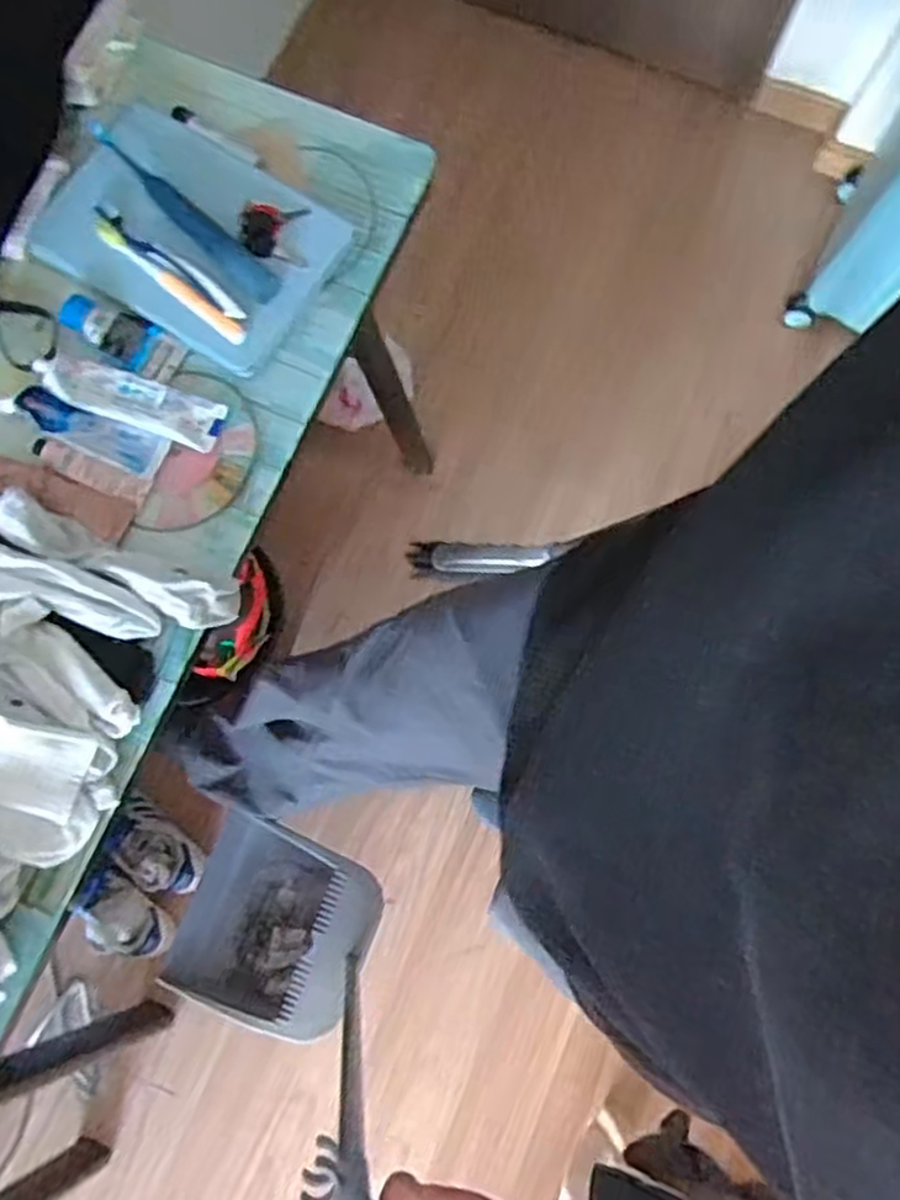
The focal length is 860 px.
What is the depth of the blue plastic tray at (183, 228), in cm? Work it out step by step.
Opposite edges: (74, 168), (310, 307)
Actual size ≈ 26.8 cm
Apparent size = √((310 - 74)² + (307 - 168)²) = 274 px
Depth = focal length × actual size / apparent size = 860 × 26.8 / 274 = 84.1 cm
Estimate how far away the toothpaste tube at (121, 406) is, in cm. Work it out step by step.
Opposite edges: (33, 366), (220, 431)
Actual size ≈ 18.7 cm
Apparent size = √((220 - 33)² + (431 - 366)²) = 198 px
Depth = focal length × actual size / apparent size = 860 × 18.7 / 198 = 81.2 cm
